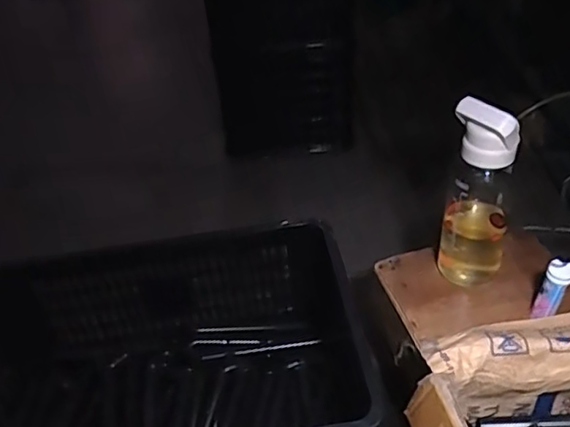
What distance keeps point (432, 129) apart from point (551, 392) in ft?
3.31

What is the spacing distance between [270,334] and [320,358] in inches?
4.48

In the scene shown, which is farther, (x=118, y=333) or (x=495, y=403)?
(x=118, y=333)

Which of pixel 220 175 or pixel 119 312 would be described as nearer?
pixel 119 312

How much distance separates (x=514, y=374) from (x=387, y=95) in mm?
998

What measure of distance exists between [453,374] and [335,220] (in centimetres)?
100.4

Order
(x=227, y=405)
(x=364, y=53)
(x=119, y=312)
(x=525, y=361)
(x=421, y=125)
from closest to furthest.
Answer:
(x=525, y=361), (x=227, y=405), (x=119, y=312), (x=364, y=53), (x=421, y=125)

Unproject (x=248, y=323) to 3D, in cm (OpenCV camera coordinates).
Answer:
(-6.3, 18.8, 97.1)

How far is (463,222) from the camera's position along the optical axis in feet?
2.67

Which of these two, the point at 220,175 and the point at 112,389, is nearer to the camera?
the point at 112,389

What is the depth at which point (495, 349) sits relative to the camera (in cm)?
61.3

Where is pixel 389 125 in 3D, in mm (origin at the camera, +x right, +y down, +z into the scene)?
(283, -236, 1536)

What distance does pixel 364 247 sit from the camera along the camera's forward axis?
1.55 metres

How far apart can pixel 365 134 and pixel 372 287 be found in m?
0.64

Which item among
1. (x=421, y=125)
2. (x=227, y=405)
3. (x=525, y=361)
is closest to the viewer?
(x=525, y=361)

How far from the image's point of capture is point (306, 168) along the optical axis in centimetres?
159.4

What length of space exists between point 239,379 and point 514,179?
2.882 feet

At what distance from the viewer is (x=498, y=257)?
0.84 m

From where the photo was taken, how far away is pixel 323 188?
161.7 centimetres

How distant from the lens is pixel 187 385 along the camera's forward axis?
860mm

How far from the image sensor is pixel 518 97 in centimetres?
176.5

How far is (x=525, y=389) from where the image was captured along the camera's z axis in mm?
627

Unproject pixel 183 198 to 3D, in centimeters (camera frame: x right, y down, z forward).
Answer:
(-29.6, -4.2, 166.0)
